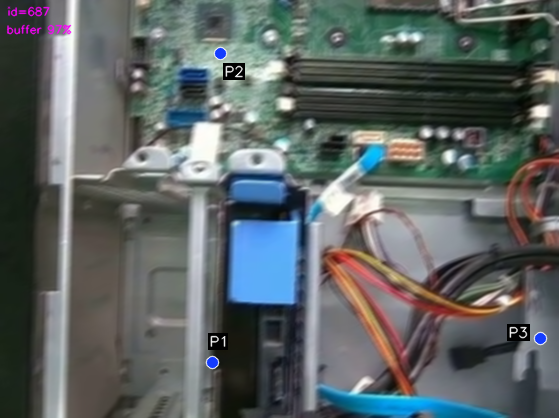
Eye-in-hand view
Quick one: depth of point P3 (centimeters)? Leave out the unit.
26

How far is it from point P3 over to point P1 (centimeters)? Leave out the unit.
18

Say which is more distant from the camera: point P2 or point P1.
point P2

